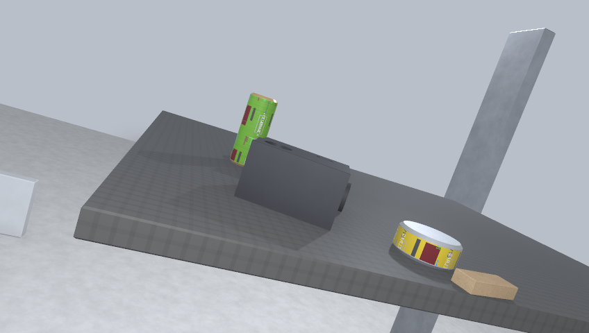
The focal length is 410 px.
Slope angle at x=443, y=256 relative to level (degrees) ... 90°
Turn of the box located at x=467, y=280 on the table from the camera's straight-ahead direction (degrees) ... 63°
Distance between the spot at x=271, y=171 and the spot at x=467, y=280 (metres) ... 0.26 m
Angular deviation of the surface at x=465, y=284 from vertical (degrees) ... 0°
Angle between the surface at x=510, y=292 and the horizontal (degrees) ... 90°
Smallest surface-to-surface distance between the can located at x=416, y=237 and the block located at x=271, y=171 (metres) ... 0.09 m
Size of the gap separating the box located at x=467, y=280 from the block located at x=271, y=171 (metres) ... 0.15 m
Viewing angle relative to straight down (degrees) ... 82°
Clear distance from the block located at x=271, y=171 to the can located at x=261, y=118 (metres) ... 0.12 m
